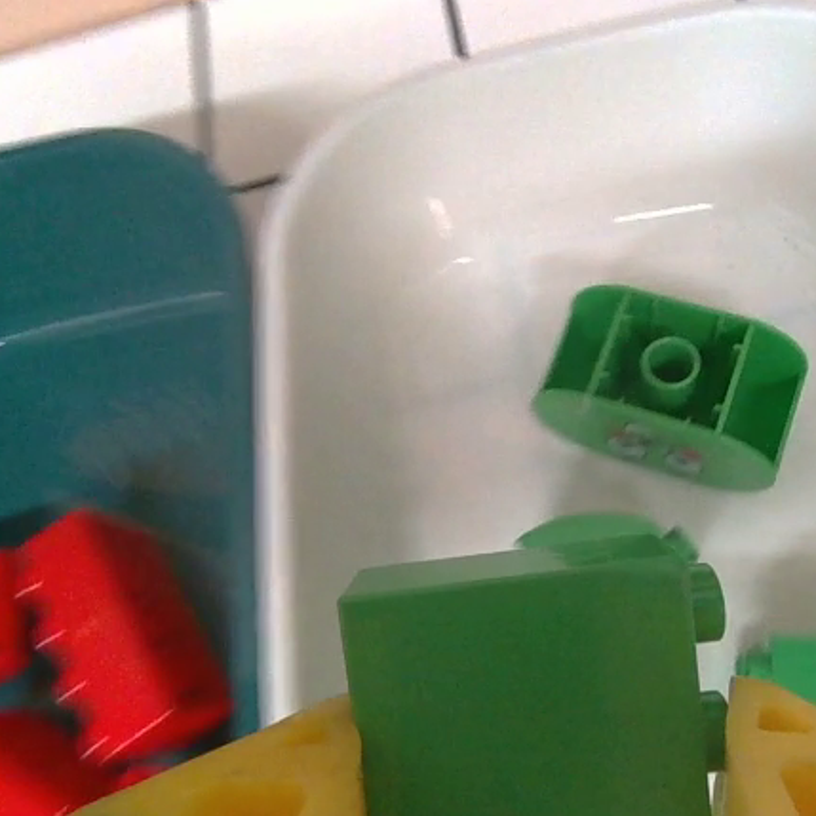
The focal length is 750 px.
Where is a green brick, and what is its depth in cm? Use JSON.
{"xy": [533, 710], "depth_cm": 8.0}
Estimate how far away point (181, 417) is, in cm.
23.9
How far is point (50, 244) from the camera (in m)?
0.224
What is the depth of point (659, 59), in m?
0.185
